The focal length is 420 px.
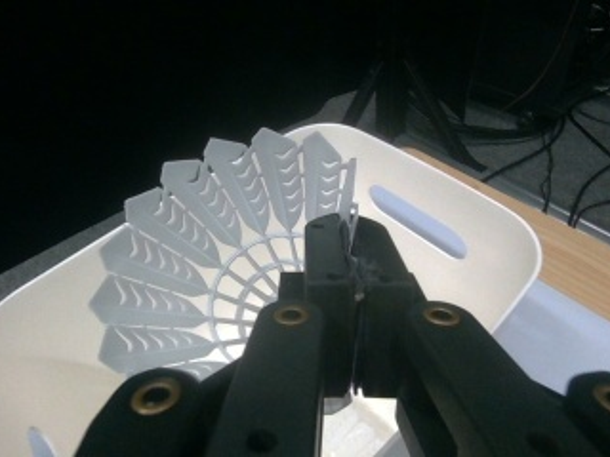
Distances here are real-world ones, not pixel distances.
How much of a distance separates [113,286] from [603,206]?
1425mm

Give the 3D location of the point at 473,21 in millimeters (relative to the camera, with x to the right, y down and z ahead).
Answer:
(490, -601, 1201)

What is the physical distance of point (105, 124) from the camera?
1.138m

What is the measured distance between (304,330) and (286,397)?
1.5 cm

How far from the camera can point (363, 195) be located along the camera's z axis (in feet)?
1.040

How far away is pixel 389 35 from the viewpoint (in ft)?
4.268

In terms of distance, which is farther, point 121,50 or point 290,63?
point 290,63

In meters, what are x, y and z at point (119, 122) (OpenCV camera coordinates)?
(-0.523, -0.298, 1.156)

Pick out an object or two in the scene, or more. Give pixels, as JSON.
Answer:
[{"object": "skirt", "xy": [212, 252]}]

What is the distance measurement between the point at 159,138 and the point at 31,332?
110.9 centimetres

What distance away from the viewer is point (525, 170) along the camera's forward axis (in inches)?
53.82

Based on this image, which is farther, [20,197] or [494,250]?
[20,197]

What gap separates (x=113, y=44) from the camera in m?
1.039

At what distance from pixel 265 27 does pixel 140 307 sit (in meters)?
1.276

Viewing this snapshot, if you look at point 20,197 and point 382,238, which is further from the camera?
point 20,197

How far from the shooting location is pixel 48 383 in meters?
0.243

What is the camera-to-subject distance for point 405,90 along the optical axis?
1.437 meters

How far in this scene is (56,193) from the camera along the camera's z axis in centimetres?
116.3
